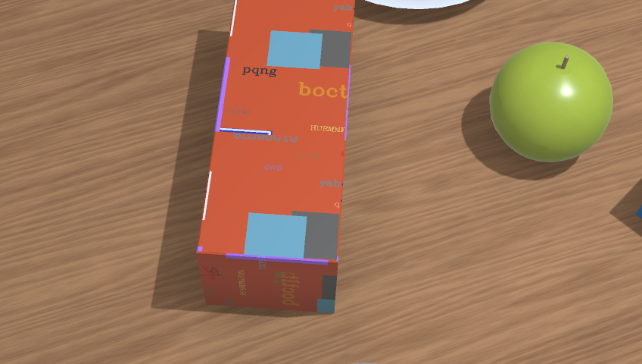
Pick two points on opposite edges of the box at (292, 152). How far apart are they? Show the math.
Real size ≈ 7.3 cm
Edges: (212, 148), (344, 156)
Apparent size = √((344 - 212)² + (156 - 148)²) = 132 px
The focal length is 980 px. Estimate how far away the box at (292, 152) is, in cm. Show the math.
Depth = focal length · real size / apparent size = 980 · 7.3 / 132 = 54.2 cm
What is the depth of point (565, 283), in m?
0.58
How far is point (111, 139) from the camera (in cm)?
62.4
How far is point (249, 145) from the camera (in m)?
0.55
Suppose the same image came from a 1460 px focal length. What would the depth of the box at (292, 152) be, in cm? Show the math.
Depth = focal length · real size / apparent size = 1460 · 7.3 / 132 = 80.7 cm
